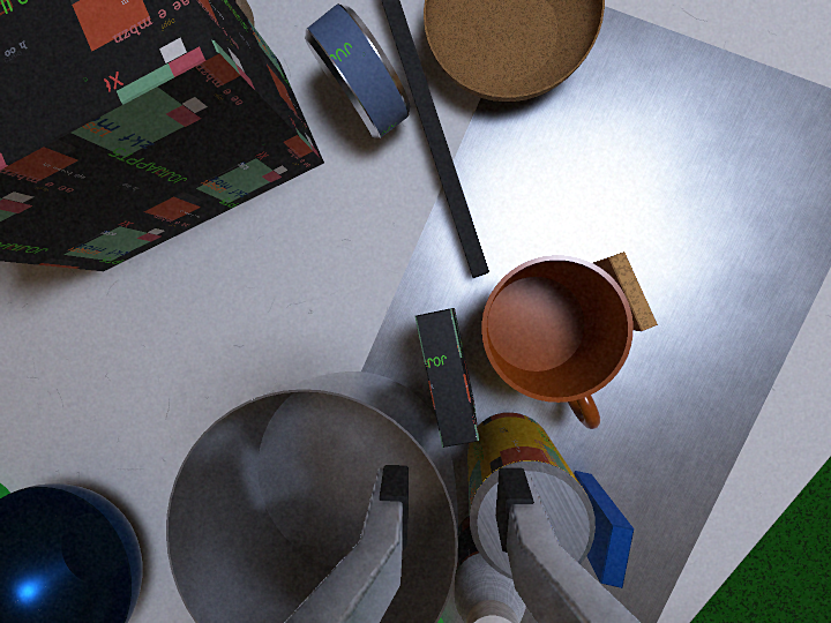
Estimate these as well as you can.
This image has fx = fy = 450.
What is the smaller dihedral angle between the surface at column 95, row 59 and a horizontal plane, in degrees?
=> around 0°
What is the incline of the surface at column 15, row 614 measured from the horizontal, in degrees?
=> around 56°
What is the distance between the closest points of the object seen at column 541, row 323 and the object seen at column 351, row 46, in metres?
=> around 0.137 m
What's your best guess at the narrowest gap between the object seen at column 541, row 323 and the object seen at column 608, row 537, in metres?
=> around 0.046 m
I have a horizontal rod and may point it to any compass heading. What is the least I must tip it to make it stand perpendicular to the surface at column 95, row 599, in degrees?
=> around 58°
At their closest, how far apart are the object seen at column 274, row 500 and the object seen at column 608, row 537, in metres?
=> around 0.086 m
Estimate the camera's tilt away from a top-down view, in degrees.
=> around 6°
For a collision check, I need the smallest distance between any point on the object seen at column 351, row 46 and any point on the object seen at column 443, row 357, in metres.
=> around 0.134 m
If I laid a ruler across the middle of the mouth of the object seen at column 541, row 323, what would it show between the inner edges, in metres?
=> around 0.084 m
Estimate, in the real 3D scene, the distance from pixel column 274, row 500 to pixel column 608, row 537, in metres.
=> around 0.254 m
